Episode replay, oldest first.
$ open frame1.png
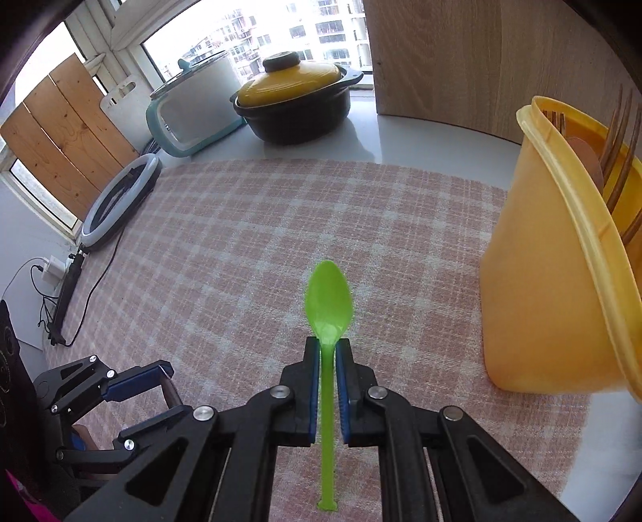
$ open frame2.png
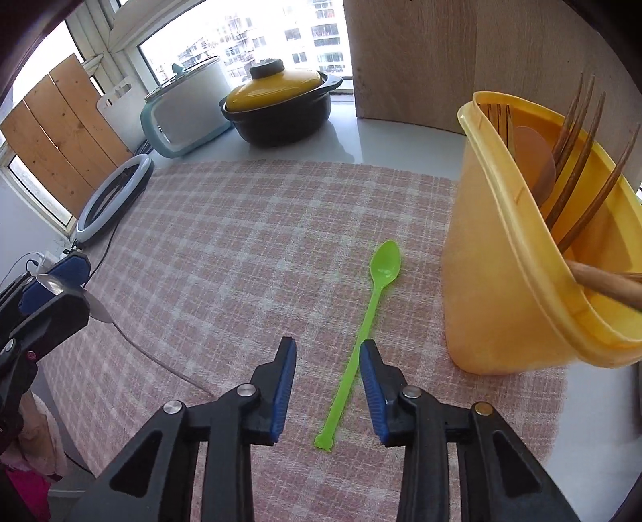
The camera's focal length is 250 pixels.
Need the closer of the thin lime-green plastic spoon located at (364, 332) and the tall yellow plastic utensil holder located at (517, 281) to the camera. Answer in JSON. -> {"result": "tall yellow plastic utensil holder"}
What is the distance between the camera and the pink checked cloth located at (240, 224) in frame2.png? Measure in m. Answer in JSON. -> {"result_m": 0.261}
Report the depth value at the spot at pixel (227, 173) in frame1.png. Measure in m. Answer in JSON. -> {"result_m": 0.307}
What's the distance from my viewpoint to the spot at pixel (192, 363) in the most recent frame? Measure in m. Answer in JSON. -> {"result_m": 0.199}
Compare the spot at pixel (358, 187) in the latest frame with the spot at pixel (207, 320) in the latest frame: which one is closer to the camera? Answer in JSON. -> {"result": "spot at pixel (207, 320) in the latest frame"}
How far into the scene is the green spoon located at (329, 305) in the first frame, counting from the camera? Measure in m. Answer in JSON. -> {"result_m": 0.126}
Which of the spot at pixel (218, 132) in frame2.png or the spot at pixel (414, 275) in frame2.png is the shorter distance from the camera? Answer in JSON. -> {"result": "spot at pixel (414, 275) in frame2.png"}
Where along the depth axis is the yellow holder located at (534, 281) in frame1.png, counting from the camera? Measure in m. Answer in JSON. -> {"result_m": 0.079}
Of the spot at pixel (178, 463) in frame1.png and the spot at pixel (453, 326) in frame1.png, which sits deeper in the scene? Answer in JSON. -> {"result": "spot at pixel (453, 326) in frame1.png"}
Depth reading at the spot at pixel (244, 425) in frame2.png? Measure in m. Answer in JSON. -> {"result_m": 0.065}
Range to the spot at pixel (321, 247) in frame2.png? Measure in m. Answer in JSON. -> {"result_m": 0.227}
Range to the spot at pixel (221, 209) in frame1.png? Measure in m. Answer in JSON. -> {"result_m": 0.273}
